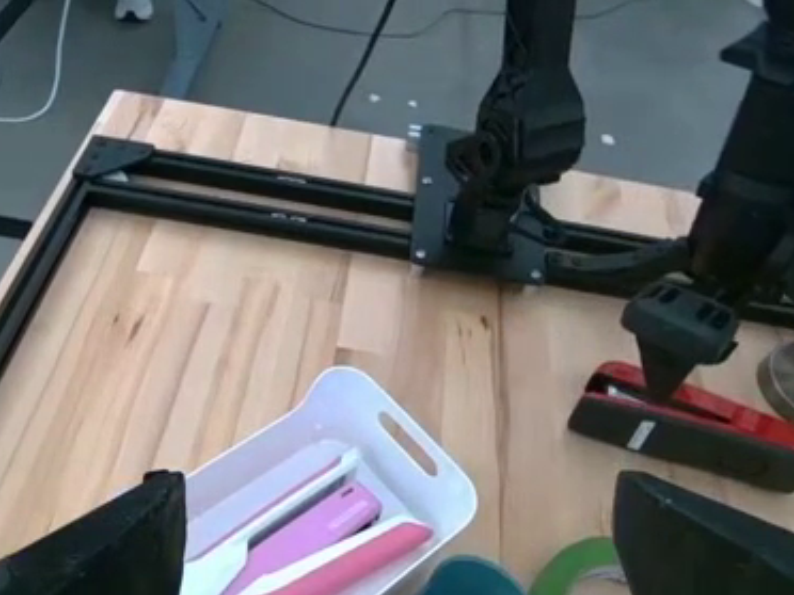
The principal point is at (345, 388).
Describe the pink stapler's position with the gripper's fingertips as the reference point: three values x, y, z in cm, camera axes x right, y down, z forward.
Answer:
(-2.1, 8.4, 33.5)
